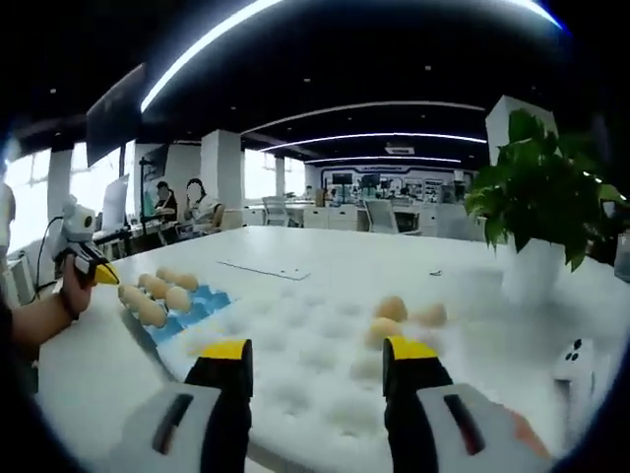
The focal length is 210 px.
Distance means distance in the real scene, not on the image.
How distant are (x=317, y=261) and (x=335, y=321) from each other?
321 millimetres

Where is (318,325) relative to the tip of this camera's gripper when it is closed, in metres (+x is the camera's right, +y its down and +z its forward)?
(-0.011, 0.037, 0.097)

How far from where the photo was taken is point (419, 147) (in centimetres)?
482.3

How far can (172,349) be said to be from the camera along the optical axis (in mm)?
158

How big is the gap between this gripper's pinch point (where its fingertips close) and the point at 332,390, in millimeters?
61

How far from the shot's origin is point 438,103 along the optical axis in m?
2.595

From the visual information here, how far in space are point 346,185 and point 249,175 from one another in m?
2.662

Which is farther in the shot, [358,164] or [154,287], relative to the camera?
[358,164]

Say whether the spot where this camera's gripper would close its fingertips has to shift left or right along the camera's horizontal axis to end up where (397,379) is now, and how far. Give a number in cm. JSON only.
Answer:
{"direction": "right", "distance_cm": 2.2}

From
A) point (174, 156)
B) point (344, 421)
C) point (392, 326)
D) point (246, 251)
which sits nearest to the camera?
point (344, 421)

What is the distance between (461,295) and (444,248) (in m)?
0.369

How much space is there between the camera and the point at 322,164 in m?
5.697

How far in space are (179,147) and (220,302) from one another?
17.441 feet

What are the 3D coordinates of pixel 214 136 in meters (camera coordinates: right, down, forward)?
(-2.318, -2.421, 3.746)

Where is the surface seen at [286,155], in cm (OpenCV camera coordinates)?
(-90.5, -260.1, 556.9)

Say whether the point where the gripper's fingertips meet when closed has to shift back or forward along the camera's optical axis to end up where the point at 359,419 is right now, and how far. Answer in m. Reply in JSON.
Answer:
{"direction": "back", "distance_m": 0.020}

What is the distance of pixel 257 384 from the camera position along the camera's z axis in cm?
13.9

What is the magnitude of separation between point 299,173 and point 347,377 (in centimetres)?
597.7

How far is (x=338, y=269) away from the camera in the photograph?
1.599 ft

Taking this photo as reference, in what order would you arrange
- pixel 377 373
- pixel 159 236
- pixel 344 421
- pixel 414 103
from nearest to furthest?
pixel 344 421 → pixel 377 373 → pixel 159 236 → pixel 414 103

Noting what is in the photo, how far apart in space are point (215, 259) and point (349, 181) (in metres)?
5.251

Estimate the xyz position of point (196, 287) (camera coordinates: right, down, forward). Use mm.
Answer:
(-207, 71, 304)

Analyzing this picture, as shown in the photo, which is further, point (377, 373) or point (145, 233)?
point (145, 233)

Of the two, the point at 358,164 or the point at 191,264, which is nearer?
the point at 191,264

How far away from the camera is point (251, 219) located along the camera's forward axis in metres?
3.445

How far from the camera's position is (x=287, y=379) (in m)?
0.147

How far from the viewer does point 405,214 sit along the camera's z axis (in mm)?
2361
